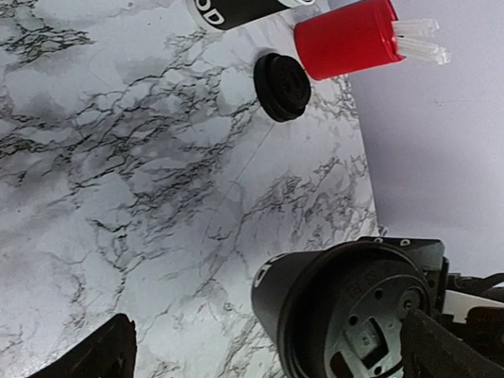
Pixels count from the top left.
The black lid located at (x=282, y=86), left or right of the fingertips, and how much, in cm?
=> 2.0 cm right
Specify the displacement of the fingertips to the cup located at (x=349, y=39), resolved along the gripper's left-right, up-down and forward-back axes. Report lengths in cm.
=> 12.1 cm right, 7.9 cm up, 40.2 cm forward
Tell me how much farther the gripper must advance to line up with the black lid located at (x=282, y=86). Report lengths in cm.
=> Roughly 31.2 cm
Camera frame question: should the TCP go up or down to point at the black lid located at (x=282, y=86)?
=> Up
